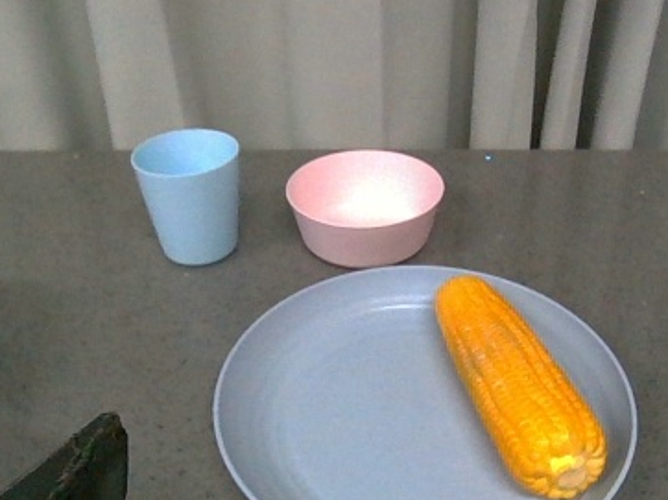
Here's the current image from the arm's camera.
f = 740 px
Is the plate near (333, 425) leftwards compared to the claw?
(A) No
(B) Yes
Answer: B
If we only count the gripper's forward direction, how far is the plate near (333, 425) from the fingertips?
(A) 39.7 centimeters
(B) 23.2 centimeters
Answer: B
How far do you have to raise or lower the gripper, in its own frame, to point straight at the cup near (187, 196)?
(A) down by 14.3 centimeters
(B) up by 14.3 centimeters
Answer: A
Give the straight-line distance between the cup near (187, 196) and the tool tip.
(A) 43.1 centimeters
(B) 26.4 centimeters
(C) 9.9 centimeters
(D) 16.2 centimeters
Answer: A
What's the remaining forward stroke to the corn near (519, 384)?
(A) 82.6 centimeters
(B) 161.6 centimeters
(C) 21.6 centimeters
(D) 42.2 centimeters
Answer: C
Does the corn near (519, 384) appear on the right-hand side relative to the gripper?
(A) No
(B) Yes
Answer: B
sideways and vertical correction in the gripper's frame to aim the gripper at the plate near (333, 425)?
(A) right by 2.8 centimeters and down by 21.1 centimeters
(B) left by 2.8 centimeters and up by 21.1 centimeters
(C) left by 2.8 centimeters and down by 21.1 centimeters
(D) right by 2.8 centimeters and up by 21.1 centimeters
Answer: C
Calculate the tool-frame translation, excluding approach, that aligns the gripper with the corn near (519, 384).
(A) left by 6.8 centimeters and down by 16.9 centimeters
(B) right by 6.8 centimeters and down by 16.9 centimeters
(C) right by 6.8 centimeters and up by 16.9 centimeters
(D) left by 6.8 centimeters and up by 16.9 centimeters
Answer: B
